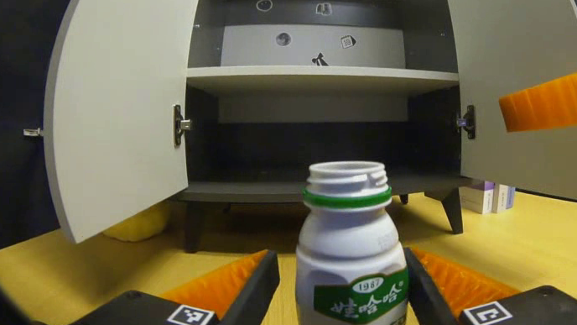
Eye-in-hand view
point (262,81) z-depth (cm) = 43
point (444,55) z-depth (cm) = 44
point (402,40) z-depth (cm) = 62
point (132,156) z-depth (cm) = 25
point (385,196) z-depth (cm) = 10
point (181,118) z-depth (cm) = 37
